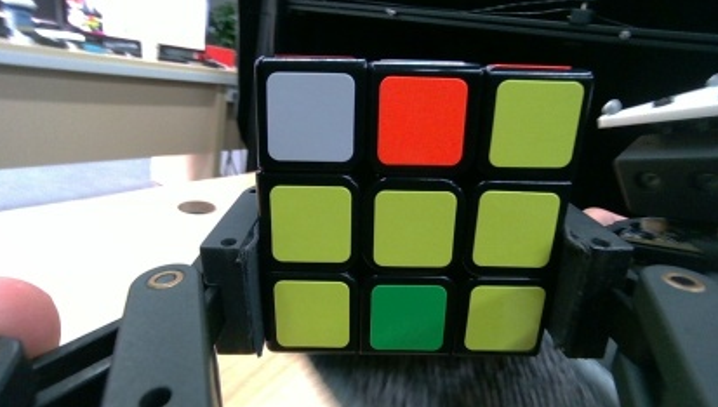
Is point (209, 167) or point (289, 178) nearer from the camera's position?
point (289, 178)

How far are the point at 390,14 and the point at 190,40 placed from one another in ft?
4.01

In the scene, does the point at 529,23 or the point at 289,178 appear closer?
the point at 289,178

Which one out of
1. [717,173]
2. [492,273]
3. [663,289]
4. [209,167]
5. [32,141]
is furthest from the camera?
[209,167]

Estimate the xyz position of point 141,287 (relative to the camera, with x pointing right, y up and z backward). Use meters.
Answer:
(-0.040, -0.015, -0.069)

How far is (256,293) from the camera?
3.13 inches

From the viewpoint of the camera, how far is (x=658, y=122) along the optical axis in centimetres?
15.1

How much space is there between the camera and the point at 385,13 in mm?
1242

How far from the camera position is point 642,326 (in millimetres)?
61

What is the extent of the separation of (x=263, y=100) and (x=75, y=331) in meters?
0.28

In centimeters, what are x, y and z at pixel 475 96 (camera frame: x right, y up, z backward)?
(2.2, 2.0, -7.2)

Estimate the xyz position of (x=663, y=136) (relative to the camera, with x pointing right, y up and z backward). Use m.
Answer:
(0.123, 0.027, -0.152)

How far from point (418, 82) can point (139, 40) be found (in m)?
1.98

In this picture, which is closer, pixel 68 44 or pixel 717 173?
pixel 717 173

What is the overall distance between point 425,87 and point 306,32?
1566mm

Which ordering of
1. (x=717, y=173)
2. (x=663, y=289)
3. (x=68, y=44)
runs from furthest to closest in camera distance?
(x=68, y=44)
(x=717, y=173)
(x=663, y=289)

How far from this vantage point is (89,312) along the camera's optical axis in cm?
27.9

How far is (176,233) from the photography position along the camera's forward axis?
1.363 ft

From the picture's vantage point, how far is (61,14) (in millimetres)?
1502

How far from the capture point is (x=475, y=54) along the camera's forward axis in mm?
1160

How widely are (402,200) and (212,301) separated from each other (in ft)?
0.14

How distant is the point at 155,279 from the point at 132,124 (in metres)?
1.72

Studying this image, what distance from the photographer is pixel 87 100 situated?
1351 millimetres
